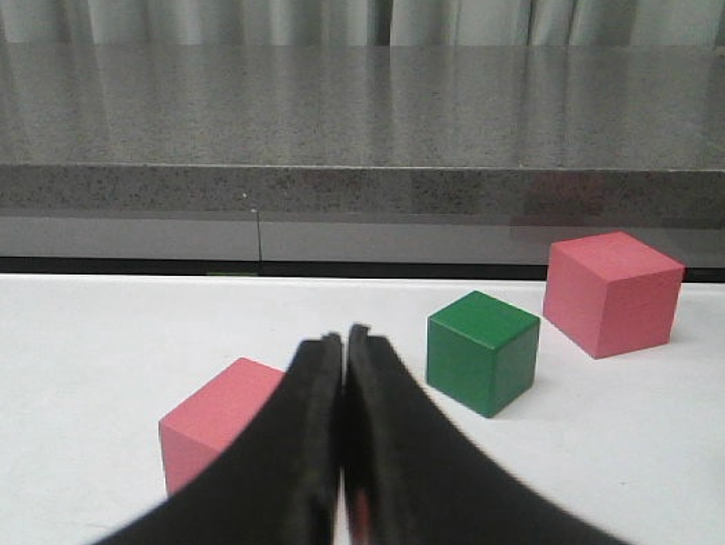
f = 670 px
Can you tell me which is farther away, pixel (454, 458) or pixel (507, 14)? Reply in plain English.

Between pixel (507, 14) and pixel (454, 458), the one that lies farther from the camera is pixel (507, 14).

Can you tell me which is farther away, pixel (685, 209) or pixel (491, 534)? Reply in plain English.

Between pixel (491, 534) and pixel (685, 209), the one that lies farther from the camera is pixel (685, 209).

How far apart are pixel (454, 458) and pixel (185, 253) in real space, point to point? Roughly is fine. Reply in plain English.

The estimated distance from pixel (185, 253) to pixel (454, 458) is 516mm.

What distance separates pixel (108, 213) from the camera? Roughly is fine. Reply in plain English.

The distance between the camera and pixel (108, 213) comes out to 542mm.

